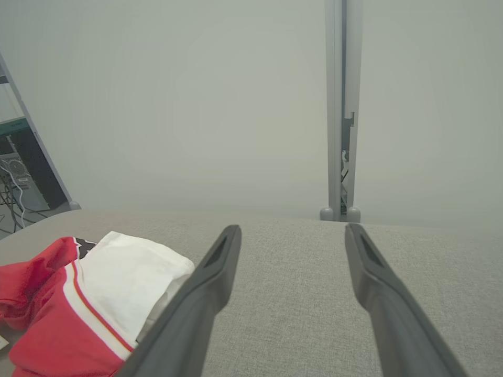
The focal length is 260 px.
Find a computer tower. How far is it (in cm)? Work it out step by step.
Position in the image: (13, 148)
Edge pixels: (6, 134), (44, 210)
Apparent size = sqrt((44 - 6)^2 + (210 - 134)^2) = 85 px
Real size: about 42.3 cm
Distance from the camera = focal length * real size / apparent size = 260 * 42.3 / 85 = 129.4 cm
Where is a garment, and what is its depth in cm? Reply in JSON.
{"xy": [78, 295], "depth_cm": 23.4}
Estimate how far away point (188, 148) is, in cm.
75.3
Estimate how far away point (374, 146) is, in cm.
64.6
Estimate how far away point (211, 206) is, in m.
0.827
